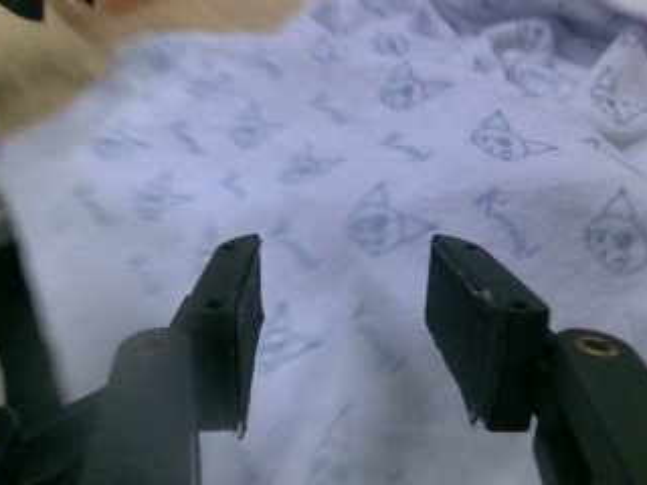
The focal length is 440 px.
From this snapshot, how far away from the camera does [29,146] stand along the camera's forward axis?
0.28m

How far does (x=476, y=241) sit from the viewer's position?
7.33 inches

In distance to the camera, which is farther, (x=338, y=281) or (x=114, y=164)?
(x=114, y=164)

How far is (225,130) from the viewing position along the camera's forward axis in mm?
253

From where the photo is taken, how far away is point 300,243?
200 mm

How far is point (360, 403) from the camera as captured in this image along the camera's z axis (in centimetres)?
15.7

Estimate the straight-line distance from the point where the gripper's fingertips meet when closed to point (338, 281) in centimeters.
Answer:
7.4

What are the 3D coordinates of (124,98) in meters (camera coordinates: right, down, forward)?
(-0.135, -0.098, 0.291)

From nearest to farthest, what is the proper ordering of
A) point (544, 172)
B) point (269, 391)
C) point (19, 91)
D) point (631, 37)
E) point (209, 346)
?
point (209, 346)
point (269, 391)
point (544, 172)
point (631, 37)
point (19, 91)

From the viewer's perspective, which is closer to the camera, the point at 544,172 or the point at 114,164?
the point at 544,172

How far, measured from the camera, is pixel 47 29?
386 millimetres

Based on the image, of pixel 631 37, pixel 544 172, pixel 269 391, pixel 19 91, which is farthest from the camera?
pixel 19 91

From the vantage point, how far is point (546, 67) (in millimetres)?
248

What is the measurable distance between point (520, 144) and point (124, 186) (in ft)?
0.67

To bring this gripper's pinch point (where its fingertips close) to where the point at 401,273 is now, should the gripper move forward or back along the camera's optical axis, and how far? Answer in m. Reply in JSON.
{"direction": "forward", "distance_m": 0.067}

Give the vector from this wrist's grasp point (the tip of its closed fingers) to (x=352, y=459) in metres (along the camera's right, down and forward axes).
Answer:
(0.005, 0.068, 0.037)

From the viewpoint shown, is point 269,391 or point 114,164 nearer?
point 269,391

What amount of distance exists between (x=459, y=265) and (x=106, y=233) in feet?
0.63

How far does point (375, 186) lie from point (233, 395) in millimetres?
150

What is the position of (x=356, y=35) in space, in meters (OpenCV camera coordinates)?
(0.022, -0.136, 0.287)

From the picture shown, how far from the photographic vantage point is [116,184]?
0.24 metres

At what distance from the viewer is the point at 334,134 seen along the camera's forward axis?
0.24m

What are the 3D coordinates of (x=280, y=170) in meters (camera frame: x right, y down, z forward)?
(-0.023, -0.038, 0.229)

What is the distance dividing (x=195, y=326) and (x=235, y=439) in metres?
0.10

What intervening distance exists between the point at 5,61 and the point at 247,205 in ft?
1.02

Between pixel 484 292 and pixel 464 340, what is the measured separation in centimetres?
1.2

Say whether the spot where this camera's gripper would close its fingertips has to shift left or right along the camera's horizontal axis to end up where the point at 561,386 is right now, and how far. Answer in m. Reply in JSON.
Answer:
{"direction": "right", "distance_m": 0.030}
